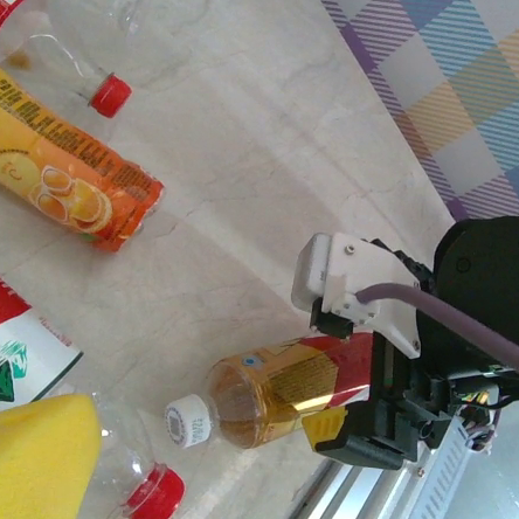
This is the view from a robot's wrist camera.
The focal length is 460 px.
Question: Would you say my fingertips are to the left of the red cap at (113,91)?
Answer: no

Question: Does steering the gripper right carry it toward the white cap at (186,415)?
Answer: no

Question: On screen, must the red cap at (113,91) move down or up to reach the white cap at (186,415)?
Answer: down

